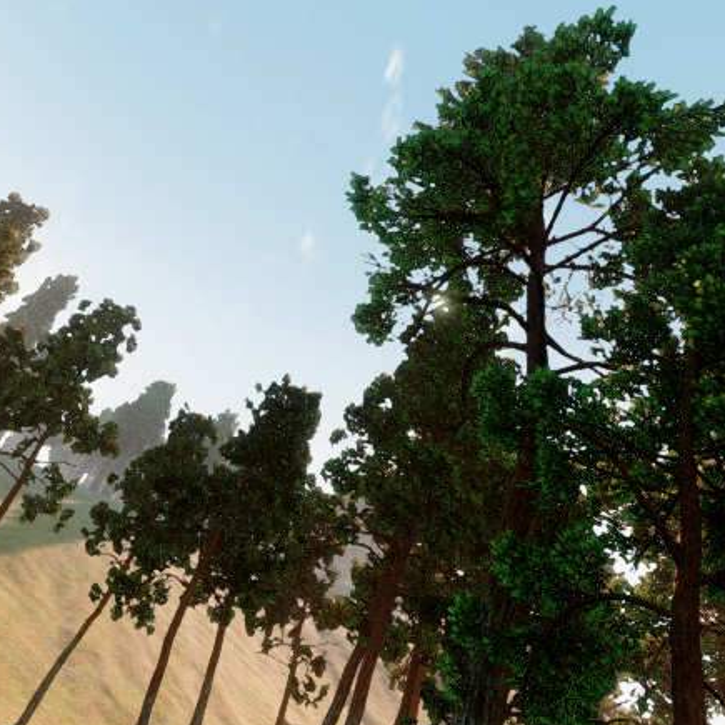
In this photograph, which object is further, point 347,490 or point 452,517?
point 347,490

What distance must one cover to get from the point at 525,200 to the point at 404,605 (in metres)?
24.6

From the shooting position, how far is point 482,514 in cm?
3117

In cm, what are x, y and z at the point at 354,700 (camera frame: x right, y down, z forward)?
(-63, 1690, 2867)

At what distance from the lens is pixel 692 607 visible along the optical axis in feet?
44.3

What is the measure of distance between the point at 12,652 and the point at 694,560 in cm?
5176

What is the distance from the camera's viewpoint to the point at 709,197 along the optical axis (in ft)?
65.2

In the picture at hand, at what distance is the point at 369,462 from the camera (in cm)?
3750

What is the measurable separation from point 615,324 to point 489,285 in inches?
446

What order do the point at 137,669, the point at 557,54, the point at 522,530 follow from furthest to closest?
the point at 137,669
the point at 557,54
the point at 522,530

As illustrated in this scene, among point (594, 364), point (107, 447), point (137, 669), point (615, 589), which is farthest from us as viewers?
point (137, 669)

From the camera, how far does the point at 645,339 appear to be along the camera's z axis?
20085 mm

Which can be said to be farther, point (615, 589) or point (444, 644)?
point (615, 589)

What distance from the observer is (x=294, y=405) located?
3464 cm

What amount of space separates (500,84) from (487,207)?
19.6 ft

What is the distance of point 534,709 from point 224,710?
52.7 metres

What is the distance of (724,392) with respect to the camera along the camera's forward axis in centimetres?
1561

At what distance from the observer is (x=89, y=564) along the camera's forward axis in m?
70.8

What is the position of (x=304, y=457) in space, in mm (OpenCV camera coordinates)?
(-5349, 8161, 47523)

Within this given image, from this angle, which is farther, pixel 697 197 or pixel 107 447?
pixel 107 447

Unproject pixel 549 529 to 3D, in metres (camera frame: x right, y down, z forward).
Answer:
(9.33, 8.34, 29.47)

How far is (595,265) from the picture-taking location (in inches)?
1188

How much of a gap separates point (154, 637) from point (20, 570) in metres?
17.5
